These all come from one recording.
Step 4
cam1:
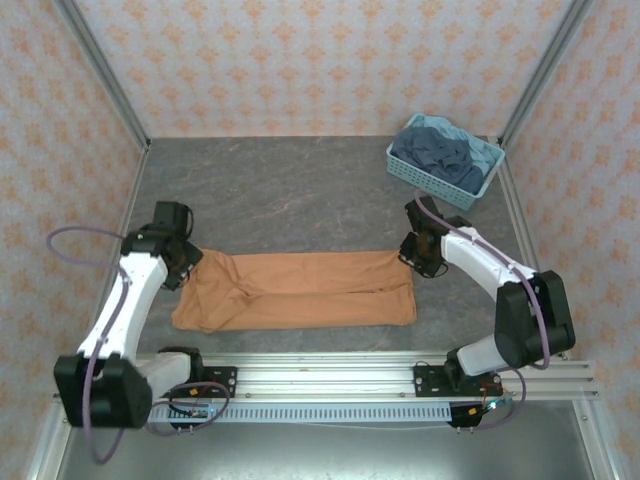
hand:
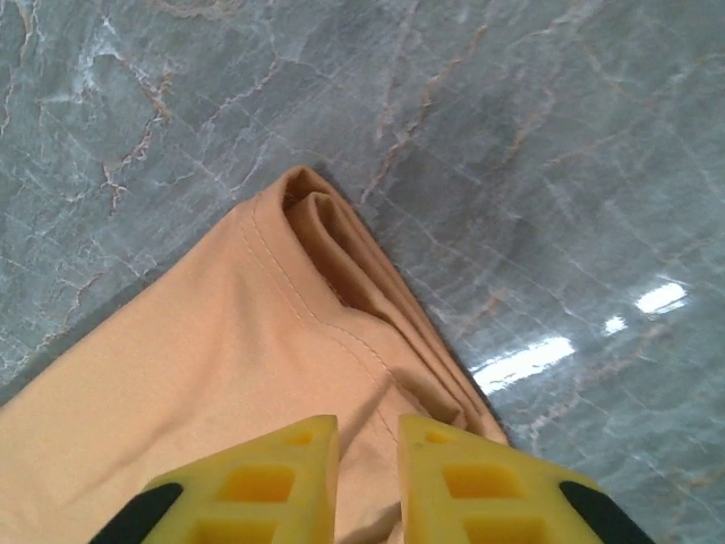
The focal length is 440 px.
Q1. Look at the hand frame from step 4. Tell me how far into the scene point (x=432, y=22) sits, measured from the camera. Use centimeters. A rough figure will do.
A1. 11

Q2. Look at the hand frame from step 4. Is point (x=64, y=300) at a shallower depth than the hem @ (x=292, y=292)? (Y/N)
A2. N

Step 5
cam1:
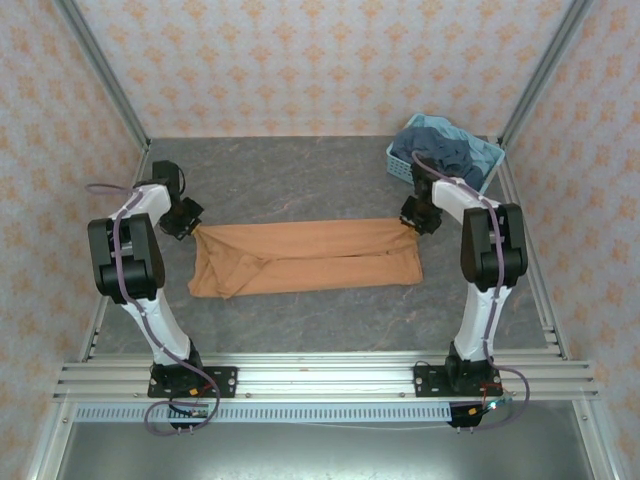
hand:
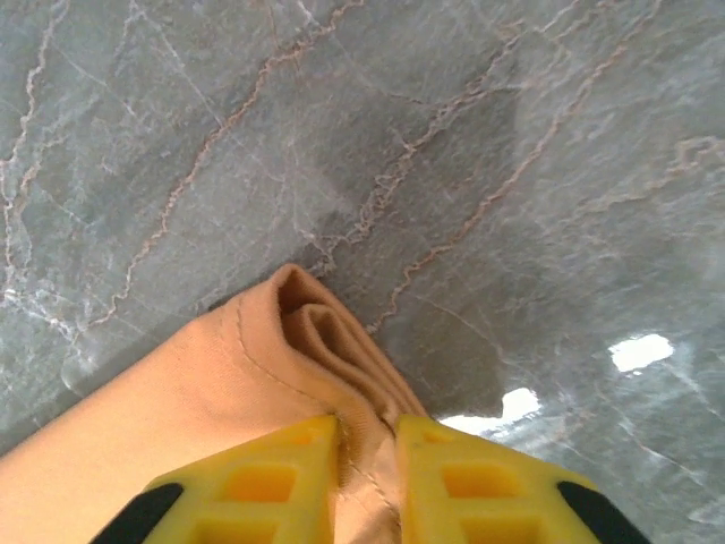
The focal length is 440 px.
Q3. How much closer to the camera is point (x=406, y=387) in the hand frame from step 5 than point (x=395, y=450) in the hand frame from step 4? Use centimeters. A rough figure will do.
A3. 4

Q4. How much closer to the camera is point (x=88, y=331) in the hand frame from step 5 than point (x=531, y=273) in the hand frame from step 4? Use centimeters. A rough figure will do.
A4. 2

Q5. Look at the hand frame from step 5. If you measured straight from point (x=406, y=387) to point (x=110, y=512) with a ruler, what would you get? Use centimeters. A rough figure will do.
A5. 9

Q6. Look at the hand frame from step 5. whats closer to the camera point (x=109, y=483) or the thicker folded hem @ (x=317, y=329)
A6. thicker folded hem @ (x=317, y=329)

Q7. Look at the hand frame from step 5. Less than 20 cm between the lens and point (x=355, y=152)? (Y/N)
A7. Y

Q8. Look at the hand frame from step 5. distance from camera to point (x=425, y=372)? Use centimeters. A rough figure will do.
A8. 10

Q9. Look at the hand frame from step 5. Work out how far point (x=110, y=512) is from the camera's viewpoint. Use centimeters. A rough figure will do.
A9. 12

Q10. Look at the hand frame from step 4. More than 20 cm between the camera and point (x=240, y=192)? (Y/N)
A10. N

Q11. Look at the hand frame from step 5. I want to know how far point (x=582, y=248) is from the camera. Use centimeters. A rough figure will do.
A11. 8

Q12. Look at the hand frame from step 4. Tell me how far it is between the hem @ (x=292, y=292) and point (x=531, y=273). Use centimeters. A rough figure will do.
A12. 7

